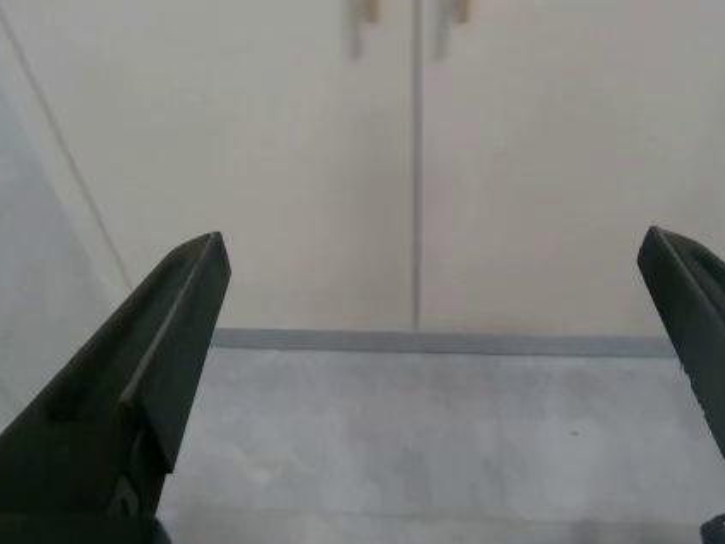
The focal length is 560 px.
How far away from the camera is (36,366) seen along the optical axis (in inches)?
26.19

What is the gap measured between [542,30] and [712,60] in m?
0.171

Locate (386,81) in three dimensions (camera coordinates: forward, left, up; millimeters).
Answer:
(553, -24, 190)

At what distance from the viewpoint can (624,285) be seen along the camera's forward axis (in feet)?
2.342

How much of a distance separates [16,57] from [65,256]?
238 mm

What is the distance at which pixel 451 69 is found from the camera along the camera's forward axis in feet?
1.764

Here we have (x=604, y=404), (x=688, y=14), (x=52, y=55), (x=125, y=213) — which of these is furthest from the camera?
(x=604, y=404)

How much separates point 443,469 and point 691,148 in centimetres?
50.8

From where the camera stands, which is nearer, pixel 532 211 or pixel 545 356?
pixel 532 211

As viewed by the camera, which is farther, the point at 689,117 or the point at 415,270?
the point at 415,270

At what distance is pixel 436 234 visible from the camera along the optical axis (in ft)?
2.228

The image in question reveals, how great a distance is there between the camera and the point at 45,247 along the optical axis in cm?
66.7

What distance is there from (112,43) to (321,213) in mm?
275

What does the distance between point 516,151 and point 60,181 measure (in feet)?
1.732

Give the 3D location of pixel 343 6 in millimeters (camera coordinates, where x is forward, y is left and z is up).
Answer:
(506, 17, 243)

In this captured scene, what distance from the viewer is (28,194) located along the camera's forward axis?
0.637 metres

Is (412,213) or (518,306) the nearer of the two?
(412,213)

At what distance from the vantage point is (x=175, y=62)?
21.93 inches

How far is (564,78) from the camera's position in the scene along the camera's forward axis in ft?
1.749

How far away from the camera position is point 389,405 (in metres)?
0.829

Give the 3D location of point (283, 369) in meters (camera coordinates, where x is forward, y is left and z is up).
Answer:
(0.882, 0.124, -0.153)

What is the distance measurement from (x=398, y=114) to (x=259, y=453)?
0.510 m

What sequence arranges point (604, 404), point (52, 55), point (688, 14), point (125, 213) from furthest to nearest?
point (604, 404) → point (125, 213) → point (52, 55) → point (688, 14)
